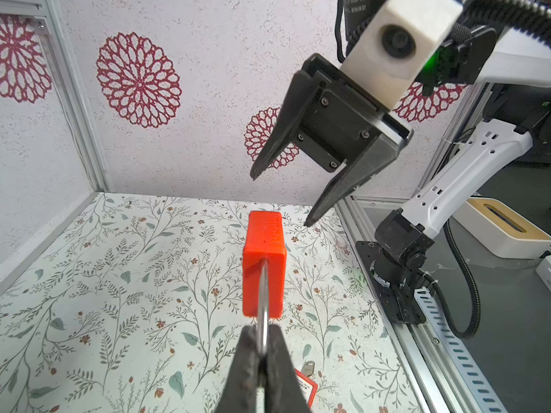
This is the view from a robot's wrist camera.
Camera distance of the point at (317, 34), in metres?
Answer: 0.554 m
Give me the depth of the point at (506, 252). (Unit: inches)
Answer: 24.9 in
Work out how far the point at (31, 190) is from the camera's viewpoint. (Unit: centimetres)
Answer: 49.3 cm
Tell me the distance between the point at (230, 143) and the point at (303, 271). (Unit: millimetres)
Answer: 395 mm
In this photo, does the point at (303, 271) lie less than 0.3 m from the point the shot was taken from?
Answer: no
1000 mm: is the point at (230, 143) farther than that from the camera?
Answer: no
